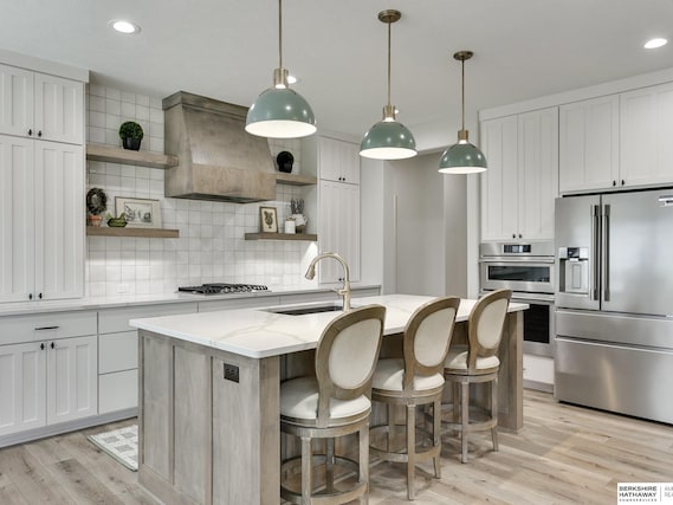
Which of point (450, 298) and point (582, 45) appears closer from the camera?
point (450, 298)

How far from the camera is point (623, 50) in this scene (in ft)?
11.5

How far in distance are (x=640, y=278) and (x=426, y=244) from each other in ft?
11.0

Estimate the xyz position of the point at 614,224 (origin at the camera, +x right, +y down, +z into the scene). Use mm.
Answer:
(2186, -223, 3959)

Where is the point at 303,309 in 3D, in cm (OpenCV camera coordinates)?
(-22, 37, 324)

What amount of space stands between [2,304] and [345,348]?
2.58 m

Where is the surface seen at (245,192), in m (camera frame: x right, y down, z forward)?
(-0.85, -0.56, 4.58)

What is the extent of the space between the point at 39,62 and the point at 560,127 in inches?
166

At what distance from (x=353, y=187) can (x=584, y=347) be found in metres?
2.98

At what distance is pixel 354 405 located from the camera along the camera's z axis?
220cm

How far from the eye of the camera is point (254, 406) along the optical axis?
1.98m

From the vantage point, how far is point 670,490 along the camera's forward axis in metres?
2.72

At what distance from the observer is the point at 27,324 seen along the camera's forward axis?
3269 mm

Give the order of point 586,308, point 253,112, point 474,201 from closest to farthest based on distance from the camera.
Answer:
point 253,112 → point 586,308 → point 474,201

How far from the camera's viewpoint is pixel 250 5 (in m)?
2.80

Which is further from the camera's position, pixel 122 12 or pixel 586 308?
pixel 586 308

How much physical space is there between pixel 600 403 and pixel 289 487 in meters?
2.83

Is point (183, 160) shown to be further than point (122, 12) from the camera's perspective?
Yes

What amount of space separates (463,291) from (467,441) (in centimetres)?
381

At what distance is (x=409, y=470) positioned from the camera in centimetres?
255

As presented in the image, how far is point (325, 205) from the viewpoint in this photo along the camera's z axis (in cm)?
558

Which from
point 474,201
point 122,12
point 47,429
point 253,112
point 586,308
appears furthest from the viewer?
point 474,201

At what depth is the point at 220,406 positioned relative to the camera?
2138 millimetres
